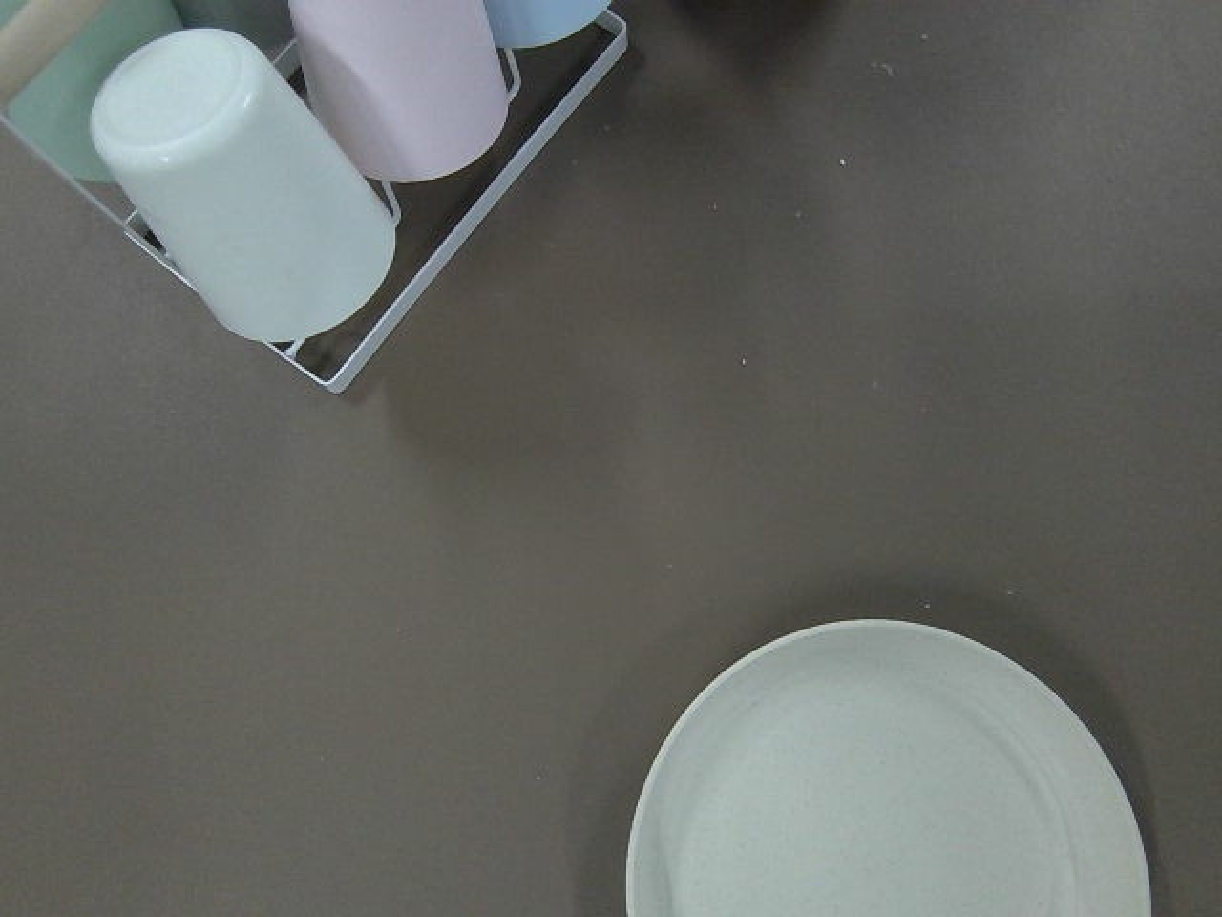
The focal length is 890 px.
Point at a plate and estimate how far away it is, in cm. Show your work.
Pixel: (890, 784)
Opposite edges: (652, 767), (1114, 767)
Span in pixels = 1114 − 652 = 462 px
Real span ≈ 18.4 cm
Depth = focal length × real span ÷ span in pixels = 890 × 18.4 ÷ 462 = 35.4 cm
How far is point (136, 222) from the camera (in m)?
0.426
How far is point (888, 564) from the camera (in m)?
0.388
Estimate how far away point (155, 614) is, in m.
0.395
